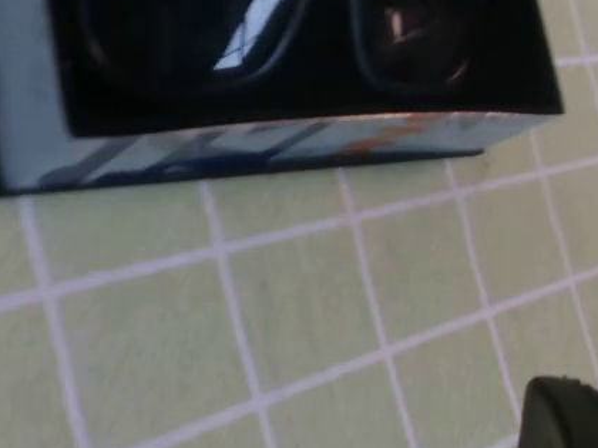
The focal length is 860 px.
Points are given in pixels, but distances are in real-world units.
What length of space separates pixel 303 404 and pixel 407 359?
3.9 centimetres

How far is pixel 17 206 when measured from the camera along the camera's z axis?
18.9cm

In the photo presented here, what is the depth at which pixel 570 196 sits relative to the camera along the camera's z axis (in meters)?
0.311

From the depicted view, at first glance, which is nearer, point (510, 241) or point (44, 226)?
point (44, 226)

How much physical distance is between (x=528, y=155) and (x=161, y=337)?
0.159 m

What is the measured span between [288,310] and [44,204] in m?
0.068

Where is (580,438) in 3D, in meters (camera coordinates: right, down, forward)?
(0.030, 0.023, 0.094)

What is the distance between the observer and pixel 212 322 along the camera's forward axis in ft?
0.685

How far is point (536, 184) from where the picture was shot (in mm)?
300

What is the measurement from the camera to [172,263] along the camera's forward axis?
20.7cm

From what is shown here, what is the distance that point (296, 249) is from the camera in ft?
0.754

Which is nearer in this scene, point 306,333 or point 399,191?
point 306,333

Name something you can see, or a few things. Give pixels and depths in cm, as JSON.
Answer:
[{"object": "case", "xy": [16, 67], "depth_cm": 19.3}]

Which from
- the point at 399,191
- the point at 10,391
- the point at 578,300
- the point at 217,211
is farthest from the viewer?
the point at 578,300

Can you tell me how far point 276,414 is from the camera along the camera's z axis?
0.703 ft

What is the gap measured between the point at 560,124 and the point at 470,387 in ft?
0.367

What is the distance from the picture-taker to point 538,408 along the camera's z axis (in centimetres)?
10.8

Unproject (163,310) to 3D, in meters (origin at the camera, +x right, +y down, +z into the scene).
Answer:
(-0.032, 0.021, 0.202)
